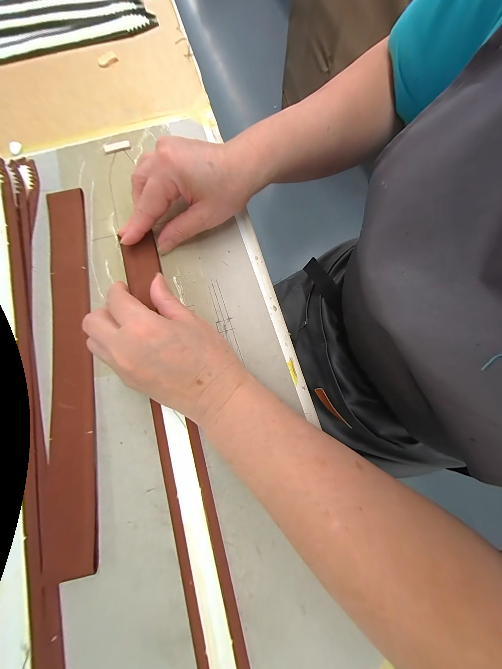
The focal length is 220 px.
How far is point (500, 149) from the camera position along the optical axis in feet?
0.403

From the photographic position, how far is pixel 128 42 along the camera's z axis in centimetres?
31.0

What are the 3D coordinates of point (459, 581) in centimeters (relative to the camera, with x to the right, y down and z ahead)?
(10.0, 11.9, 10.7)

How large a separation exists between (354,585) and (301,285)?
35.8cm

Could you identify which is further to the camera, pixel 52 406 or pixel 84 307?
pixel 84 307

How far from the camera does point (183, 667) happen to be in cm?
16.1

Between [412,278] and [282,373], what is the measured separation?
12.5 cm

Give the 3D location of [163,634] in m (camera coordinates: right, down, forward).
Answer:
(-0.065, 0.223, 0.165)

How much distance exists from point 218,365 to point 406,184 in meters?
0.185

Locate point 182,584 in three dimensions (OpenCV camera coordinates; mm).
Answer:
(-53, 194, 171)

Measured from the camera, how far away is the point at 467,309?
13.8 centimetres

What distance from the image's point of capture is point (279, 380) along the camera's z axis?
0.664ft

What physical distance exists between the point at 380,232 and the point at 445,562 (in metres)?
0.205

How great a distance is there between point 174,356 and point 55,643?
231 millimetres

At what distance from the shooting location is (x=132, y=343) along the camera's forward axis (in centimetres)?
14.7

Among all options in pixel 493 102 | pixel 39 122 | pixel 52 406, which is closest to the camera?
pixel 493 102

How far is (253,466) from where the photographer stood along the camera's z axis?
5.50 inches

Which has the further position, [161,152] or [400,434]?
[400,434]

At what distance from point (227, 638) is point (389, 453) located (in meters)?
0.260

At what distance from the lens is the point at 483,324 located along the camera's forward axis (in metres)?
0.132

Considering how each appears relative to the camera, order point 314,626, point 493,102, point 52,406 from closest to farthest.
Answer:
point 493,102 < point 314,626 < point 52,406

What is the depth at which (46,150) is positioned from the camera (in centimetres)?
26.6

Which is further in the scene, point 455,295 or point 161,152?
point 161,152
